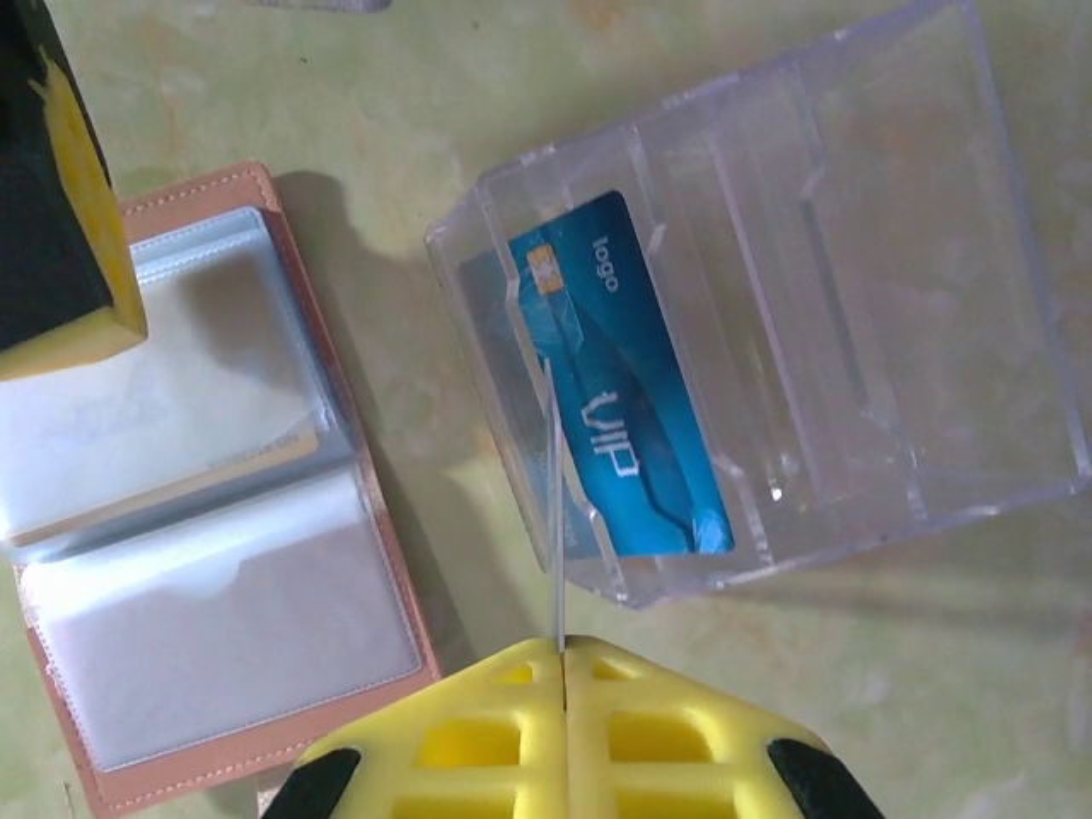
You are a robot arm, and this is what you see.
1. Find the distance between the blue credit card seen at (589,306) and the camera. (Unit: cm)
Close to 15.0 centimeters.
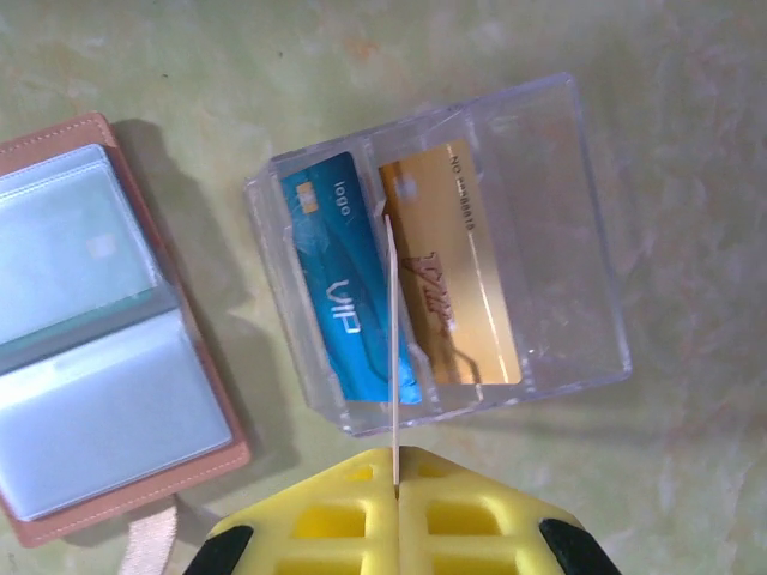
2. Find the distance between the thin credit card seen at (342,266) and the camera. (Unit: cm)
Close to 17.4 centimeters.
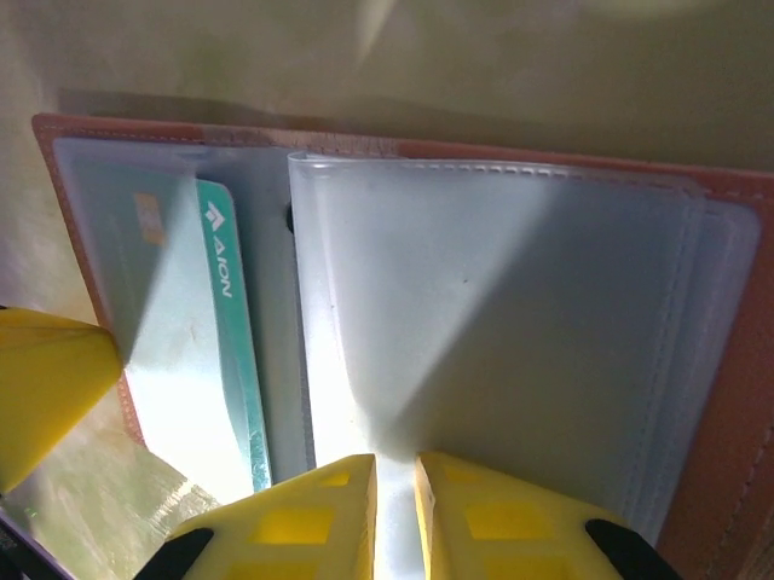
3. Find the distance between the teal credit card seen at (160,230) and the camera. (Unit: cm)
Close to 10.0 centimeters.
